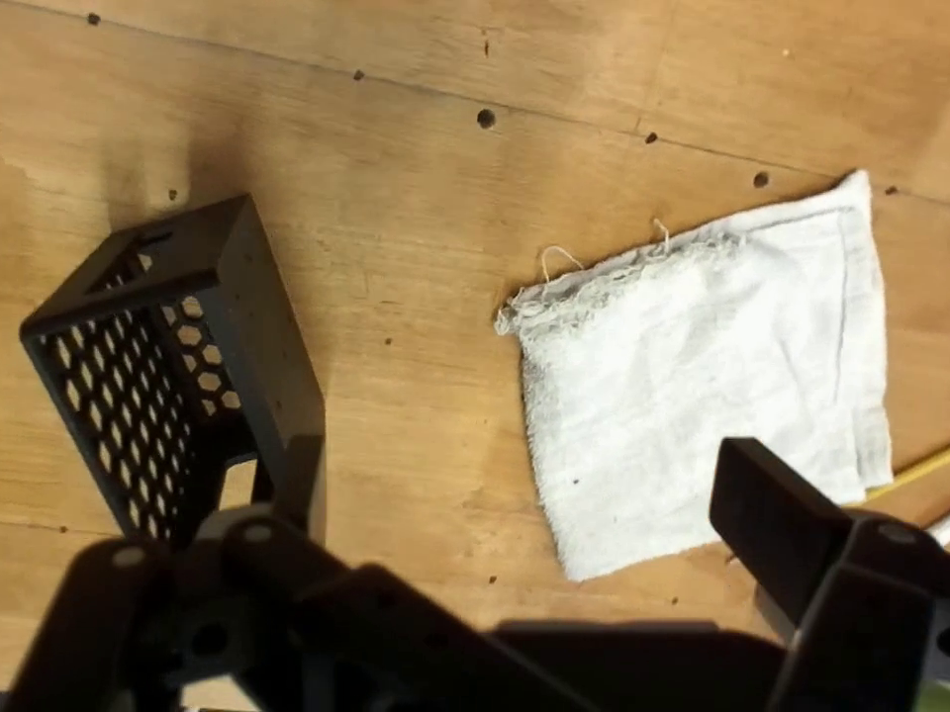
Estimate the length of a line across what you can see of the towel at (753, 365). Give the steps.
Real size ≈ 21.8 cm
Opposite edges: (527, 431), (884, 328)
Size in the image = √((884 − 527)² + (431 − 328)²) = 372 px
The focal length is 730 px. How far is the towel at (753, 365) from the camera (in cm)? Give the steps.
Distance from the camera = focal length × real size ÷ size in the image = 730 × 21.8 ÷ 372 = 42.8 cm
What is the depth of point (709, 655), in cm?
9.0
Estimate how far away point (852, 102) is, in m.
0.388
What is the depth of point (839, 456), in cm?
47.0
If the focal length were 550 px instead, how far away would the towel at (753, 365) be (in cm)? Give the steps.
Distance from the camera = focal length × real size ÷ size in the image = 550 × 21.8 ÷ 372 = 32.2 cm
